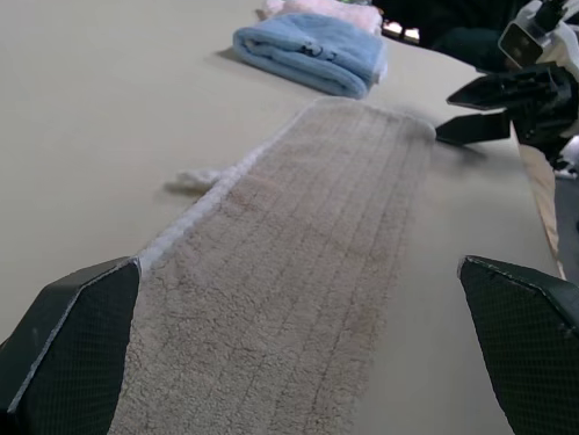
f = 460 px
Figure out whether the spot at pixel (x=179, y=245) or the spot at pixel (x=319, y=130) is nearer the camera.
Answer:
The spot at pixel (x=179, y=245) is in front.
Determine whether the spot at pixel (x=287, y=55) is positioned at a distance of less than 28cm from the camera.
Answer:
No
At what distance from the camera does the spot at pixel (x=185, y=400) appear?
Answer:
The depth is 15.5cm.
